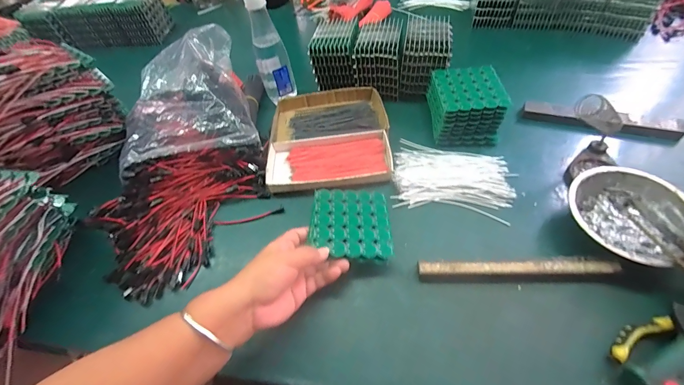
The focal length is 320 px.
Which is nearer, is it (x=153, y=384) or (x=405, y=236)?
(x=153, y=384)

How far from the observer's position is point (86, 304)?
0.389 metres

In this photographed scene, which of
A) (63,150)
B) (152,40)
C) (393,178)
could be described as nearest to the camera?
(393,178)

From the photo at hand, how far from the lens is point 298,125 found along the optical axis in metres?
0.545

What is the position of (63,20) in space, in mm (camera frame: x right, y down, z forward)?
(-715, -440, 812)

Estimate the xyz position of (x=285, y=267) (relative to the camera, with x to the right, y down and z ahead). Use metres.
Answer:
(-0.058, 0.077, 0.322)

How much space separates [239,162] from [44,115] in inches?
11.56

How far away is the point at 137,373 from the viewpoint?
25.0 centimetres

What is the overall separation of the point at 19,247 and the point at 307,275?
0.343 m

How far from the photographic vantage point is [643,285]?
13.23 inches

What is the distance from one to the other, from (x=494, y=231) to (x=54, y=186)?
0.683m

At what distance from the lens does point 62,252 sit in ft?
1.447

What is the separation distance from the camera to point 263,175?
1.561ft

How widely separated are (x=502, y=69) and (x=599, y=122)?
23.4 cm

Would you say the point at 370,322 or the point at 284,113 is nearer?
the point at 370,322

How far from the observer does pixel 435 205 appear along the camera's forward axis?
1.422 ft

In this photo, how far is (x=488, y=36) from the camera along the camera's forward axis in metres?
0.676

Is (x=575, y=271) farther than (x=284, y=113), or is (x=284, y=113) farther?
(x=284, y=113)

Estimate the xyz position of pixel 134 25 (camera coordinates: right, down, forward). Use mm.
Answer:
(-516, -414, 786)

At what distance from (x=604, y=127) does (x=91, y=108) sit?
0.758 meters

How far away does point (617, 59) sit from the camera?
1.936 ft

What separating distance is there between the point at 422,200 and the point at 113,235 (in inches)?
16.94

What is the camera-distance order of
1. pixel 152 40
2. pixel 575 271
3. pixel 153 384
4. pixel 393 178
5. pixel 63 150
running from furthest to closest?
pixel 152 40 → pixel 63 150 → pixel 393 178 → pixel 575 271 → pixel 153 384
